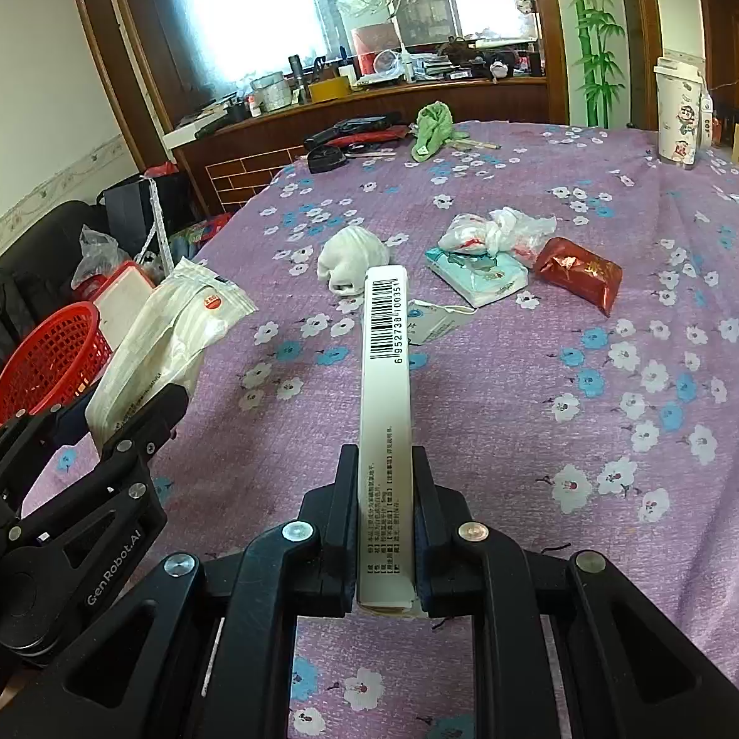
If sunlight bounced off a mirror at the white wad and landed on the tissue pack, which way in the frame would the reflected light travel, right or left? Answer: Right
If the white wad drifted to the left in the image, would it gain clearance from the tissue pack? Answer: Yes
